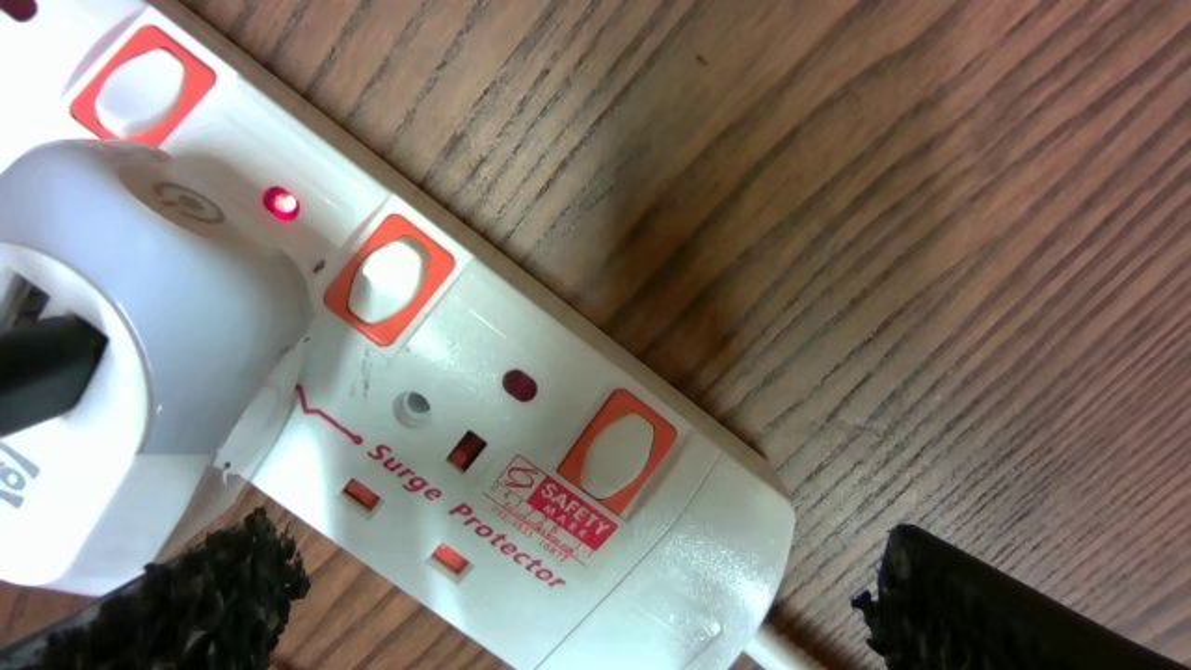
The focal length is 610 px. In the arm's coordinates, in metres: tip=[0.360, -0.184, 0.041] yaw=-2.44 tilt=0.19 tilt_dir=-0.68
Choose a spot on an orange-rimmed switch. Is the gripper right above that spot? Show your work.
Orange-rimmed switch: at (622, 447)
Where the gripper would land: (594, 482)
Gap right in the image ≈ 0.005 m
Gap up in the image ≈ 0.006 m
Image right, in the arm's axes = (cos(yaw), sin(yaw)) = (cos(-2.44), sin(-2.44)) = (-0.764, -0.645)
Image up, in the arm's axes = (-sin(yaw), cos(yaw)) = (0.645, -0.764)
Move = gap right × image right + gap up × image up = 0.005 × (-0.764, -0.645) + 0.006 × (0.645, -0.764) = (0.000, -0.008) m
Target = tip + move = (0.360, -0.184) + (0.000, -0.008) = (0.360, -0.192) m
Distance to move = √(0.000² + (-0.008)²) = 0.008 m
Lined up (within 0.02 m)? 0.008 < 0.02, so yes
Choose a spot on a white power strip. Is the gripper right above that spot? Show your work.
White power strip: at (490, 455)
Where the gripper would land: (594, 482)
Gap right in the image ≈ -0.021 m
Gap up in the image ≈ 0.005 m
Image right, in the arm's axes = (cos(yaw), sin(yaw)) = (cos(-2.44), sin(-2.44)) = (-0.764, -0.645)
Image up, in the arm's axes = (-sin(yaw), cos(yaw)) = (0.645, -0.764)
Move = gap right × image right + gap up × image up = -0.021 × (-0.764, -0.645) + 0.005 × (0.645, -0.764) = (0.019, 0.010) m
Target = tip + move = (0.360, -0.184) + (0.019, 0.010) = (0.379, -0.174) m
Distance to move = √(0.019² + 0.010²) = 0.021 m
Lined up (within 0.02 m)? 0.021 ≥ 0.02, so no
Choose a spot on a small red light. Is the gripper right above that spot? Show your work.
Small red light: at (283, 205)
Where the gripper would land: (594, 482)
Gap right in the image ≈ -0.058 m
Gap up in the image ≈ 0.053 m
Image right, in the arm's axes = (cos(yaw), sin(yaw)) = (cos(-2.44), sin(-2.44)) = (-0.764, -0.645)
Image up, in the arm's axes = (-sin(yaw), cos(yaw)) = (0.645, -0.764)
Move = gap right × image right + gap up × image up = -0.058 × (-0.764, -0.645) + 0.053 × (0.645, -0.764) = (0.078, -0.003) m
Target = tip + move = (0.360, -0.184) + (0.078, -0.003) = (0.438, -0.187) m
Distance to move = √(0.078² + (-0.003)²) = 0.078 m
Lined up (within 0.02 m)? 0.078 ≥ 0.02, so no
